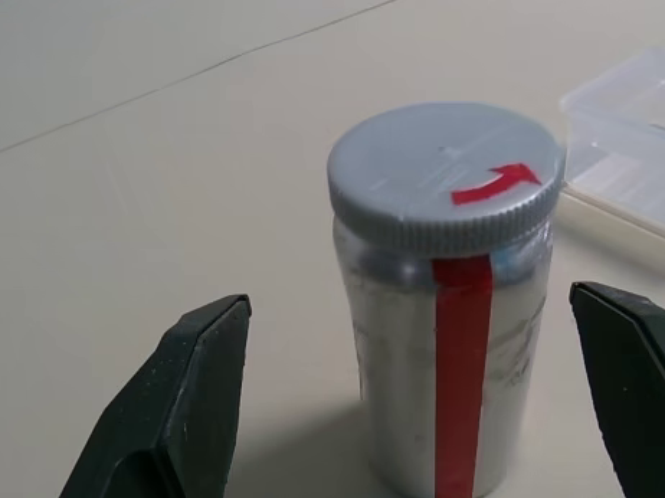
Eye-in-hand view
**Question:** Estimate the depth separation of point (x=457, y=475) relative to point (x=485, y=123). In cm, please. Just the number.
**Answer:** 3.6

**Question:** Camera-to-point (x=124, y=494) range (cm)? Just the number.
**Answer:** 7.6

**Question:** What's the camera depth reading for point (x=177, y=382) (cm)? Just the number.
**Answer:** 8.9

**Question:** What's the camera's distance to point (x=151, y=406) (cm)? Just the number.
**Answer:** 8.5

